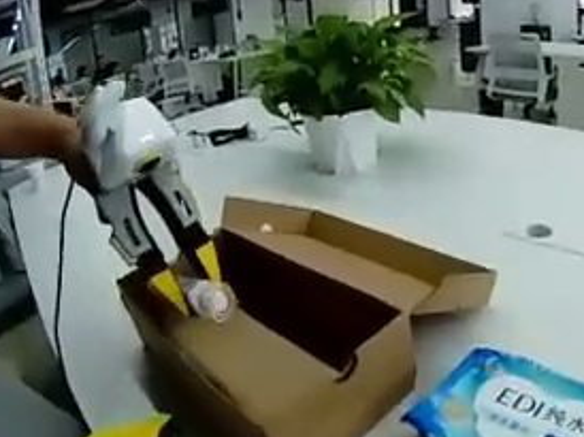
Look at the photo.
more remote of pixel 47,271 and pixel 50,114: pixel 47,271
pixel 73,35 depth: 5.97 m
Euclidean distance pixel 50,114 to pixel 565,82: 3.29 m
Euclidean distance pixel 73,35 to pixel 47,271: 6.66 m
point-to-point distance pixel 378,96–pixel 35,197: 1.14 m
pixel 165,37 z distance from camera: 6.57 m
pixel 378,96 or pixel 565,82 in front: pixel 378,96
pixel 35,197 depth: 1.30 m
